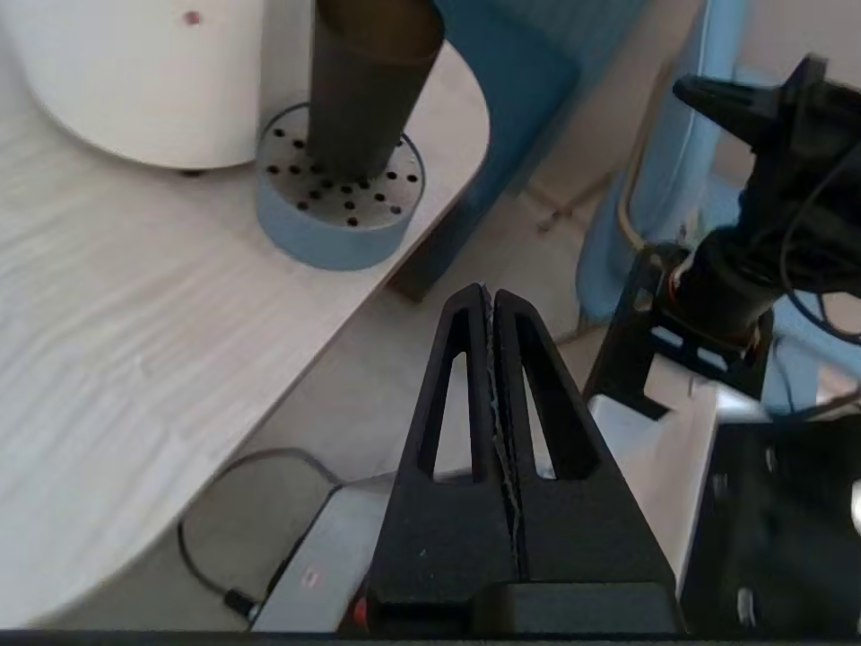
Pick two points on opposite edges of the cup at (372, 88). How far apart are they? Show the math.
Physical size ~ 6.3 cm
Endpoints: (311, 85), (420, 92)
Size in pixels = sqrt((420 - 311)**2 + (92 - 85)**2) = 109 px
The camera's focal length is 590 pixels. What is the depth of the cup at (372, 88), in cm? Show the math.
Depth = focal length * physical size / size in pixels = 590 * 6.3 / 109 = 34.1 cm
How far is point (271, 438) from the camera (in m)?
1.090
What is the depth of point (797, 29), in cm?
106.0
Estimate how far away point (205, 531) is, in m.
0.982
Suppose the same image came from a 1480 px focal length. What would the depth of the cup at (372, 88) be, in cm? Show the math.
Depth = focal length * physical size / size in pixels = 1480 * 6.3 / 109 = 85.5 cm
